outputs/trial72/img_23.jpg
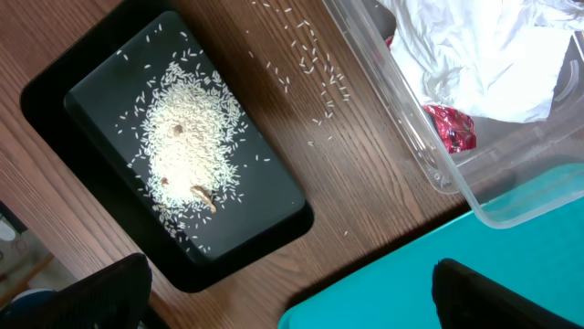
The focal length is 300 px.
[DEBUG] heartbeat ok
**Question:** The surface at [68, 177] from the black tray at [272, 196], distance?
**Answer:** 24.2cm.

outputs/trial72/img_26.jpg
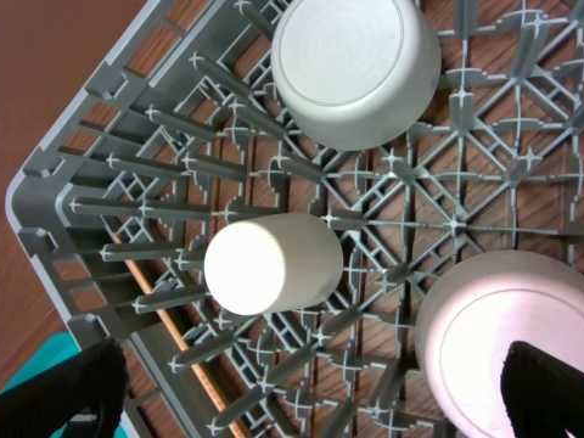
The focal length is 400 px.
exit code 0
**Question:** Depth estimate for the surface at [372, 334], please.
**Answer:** 31.9cm.

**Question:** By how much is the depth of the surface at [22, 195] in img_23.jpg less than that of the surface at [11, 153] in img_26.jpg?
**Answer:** 14.7cm.

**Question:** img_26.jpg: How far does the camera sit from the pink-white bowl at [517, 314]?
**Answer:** 19.6cm.

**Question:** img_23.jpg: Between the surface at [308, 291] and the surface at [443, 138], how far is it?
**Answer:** 24.1cm.

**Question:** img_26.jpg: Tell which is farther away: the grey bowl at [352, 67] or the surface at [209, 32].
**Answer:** The surface at [209, 32].

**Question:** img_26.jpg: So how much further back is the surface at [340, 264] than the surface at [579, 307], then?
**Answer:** 11.1cm.

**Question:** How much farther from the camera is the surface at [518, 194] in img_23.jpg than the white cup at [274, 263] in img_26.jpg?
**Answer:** 7.2cm.

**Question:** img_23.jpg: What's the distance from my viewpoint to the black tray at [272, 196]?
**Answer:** 33.8cm.

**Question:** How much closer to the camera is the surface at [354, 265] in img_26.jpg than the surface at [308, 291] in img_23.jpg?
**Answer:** 5.9cm.

